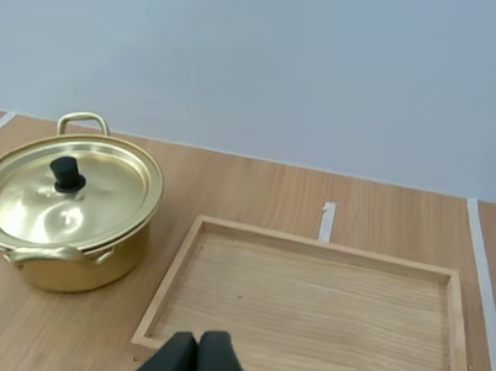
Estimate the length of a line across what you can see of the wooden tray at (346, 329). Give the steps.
Real span ~ 26.1 cm
Edges: (161, 281), (466, 360)
Span in the image = sqrt((466 - 161)**2 + (360 - 281)**2) = 315 px
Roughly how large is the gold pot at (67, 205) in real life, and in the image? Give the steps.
Real span ~ 16.4 cm
Edges: (19, 149), (135, 265)
Span in the image = sqrt((135 - 19)**2 + (265 - 149)**2) = 164 px
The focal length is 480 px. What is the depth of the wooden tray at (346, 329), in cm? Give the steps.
Depth = focal length * real span / span in the image = 480 * 26.1 / 315 = 39.8 cm
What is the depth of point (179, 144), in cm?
62.2
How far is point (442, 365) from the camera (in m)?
0.391
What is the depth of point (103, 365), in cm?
38.4
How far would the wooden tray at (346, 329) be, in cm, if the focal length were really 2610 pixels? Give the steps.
Depth = focal length * real span / span in the image = 2610 * 26.1 / 315 = 216.3 cm
